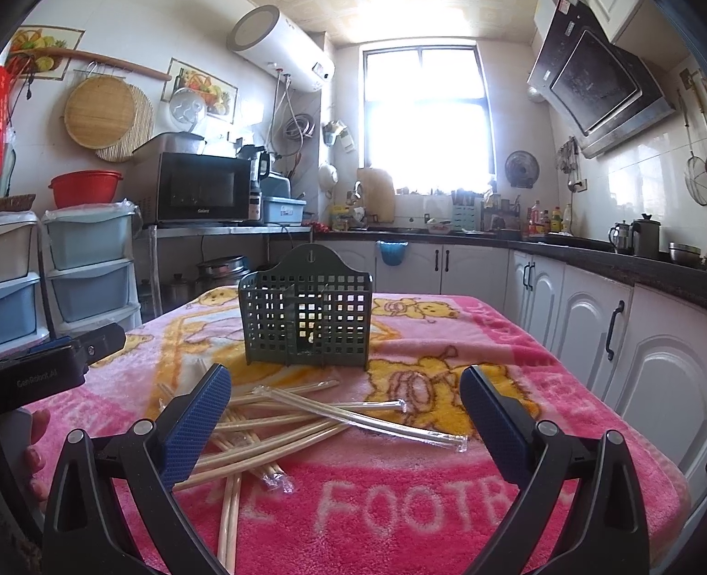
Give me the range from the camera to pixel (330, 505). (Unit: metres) About 0.153 m.
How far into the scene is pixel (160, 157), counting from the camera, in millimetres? 746 mm, roughly.
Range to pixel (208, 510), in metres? It's 0.131 m away.
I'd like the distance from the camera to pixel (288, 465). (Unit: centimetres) 19.1 cm or so.
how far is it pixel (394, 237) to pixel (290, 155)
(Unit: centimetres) It's about 107.9 cm.
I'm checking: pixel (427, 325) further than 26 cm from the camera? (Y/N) Y
